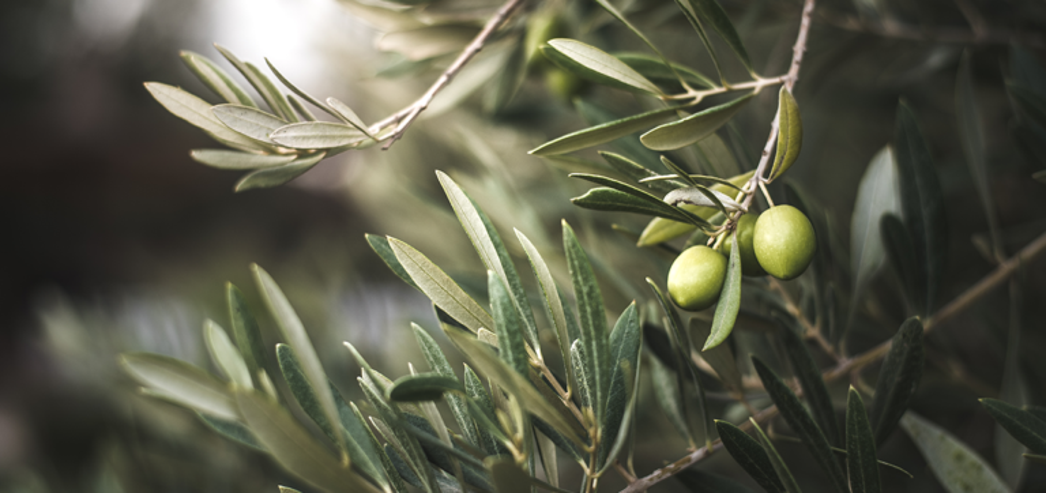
Say the depth of the silvery green leaf at pixel (x=590, y=319). No need to be exact.
16 cm
So how far away from us is the olive fruit at pixel (x=783, y=241) in this picture? No need to be exact.
16 cm
How much distance separates the camera from the sunlit leaf at pixel (x=181, y=384)? No need to be exact.
16 cm
